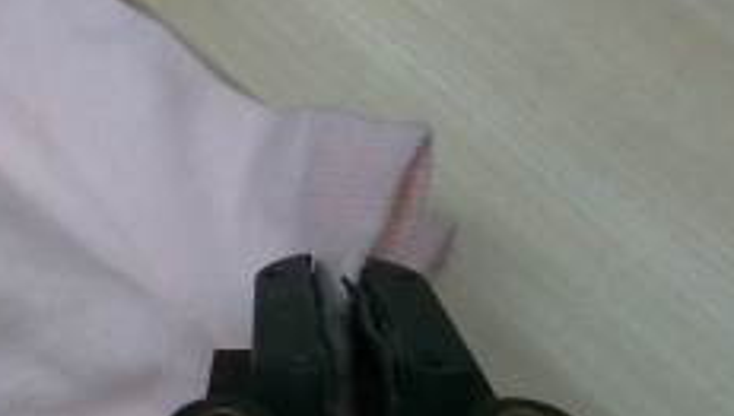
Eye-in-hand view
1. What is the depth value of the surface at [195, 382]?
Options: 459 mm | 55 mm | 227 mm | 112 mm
112 mm
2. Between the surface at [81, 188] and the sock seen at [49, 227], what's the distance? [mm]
11 mm
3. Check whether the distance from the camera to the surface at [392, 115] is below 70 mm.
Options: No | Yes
No
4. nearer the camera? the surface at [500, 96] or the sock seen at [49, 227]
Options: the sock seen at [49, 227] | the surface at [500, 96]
the sock seen at [49, 227]
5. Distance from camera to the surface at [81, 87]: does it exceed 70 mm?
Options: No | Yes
Yes
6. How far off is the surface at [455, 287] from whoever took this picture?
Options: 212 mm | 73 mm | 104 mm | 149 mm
149 mm
